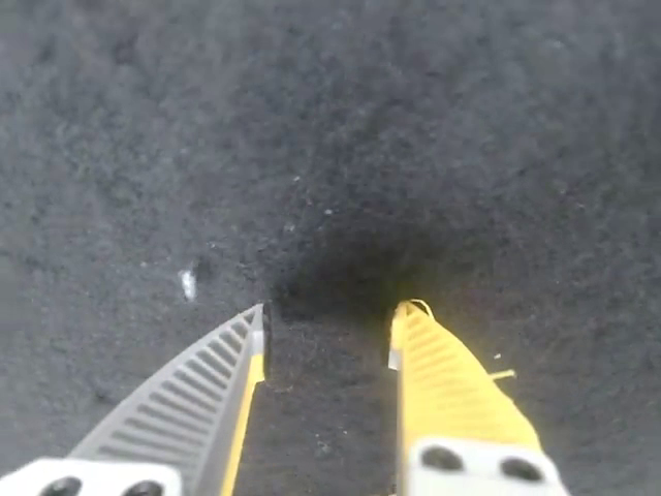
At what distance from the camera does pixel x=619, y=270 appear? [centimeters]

Pixel x=619, y=270 sits 10.0 cm from the camera.

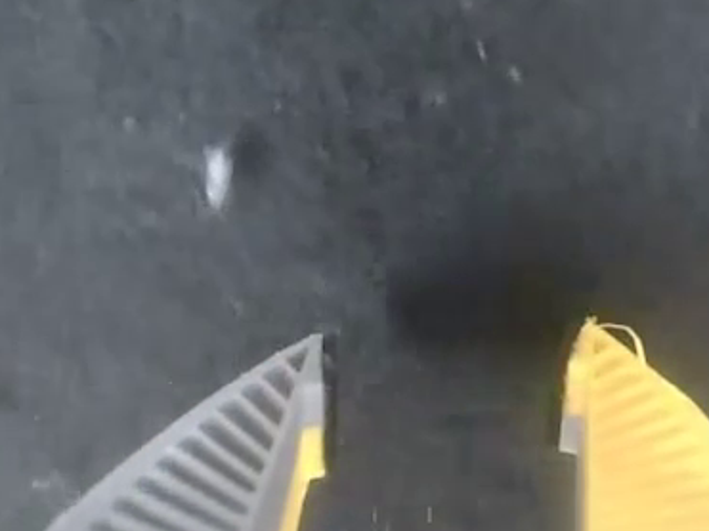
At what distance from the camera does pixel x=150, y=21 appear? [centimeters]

Pixel x=150, y=21 sits 10.9 cm from the camera.

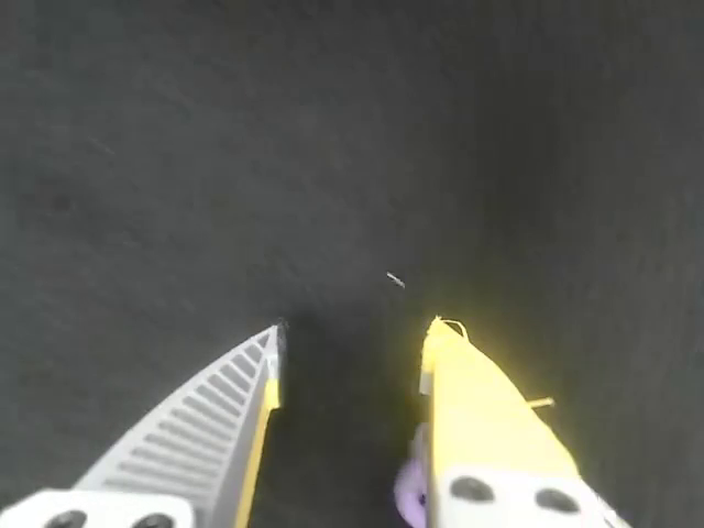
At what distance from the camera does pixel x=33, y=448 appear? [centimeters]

Pixel x=33, y=448 sits 12.5 cm from the camera.

